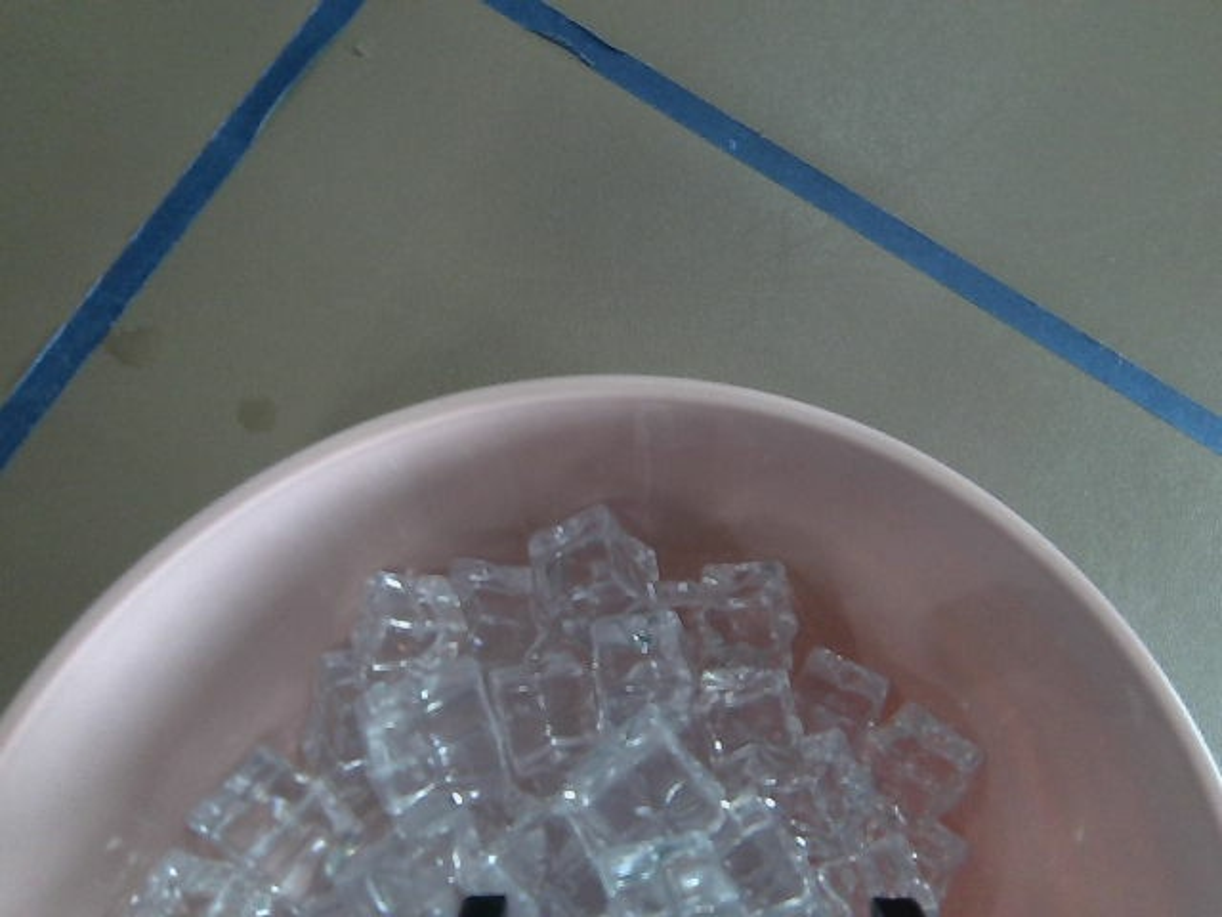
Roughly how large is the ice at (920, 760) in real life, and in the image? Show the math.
Physical size ≈ 2.1 cm
Opposite edges: (885, 725), (959, 799)
Apparent size = √((959 − 885)² + (799 − 725)²) = 105 px
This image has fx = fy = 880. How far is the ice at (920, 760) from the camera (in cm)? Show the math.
Distance = focal length × physical size ÷ apparent size = 880 × 2.1 ÷ 105 = 17.6 cm
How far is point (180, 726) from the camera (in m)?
0.162
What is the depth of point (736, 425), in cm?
15.1
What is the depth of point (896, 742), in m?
0.191
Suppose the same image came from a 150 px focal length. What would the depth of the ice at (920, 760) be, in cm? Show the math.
Distance = focal length × physical size ÷ apparent size = 150 × 2.1 ÷ 105 = 3.0 cm
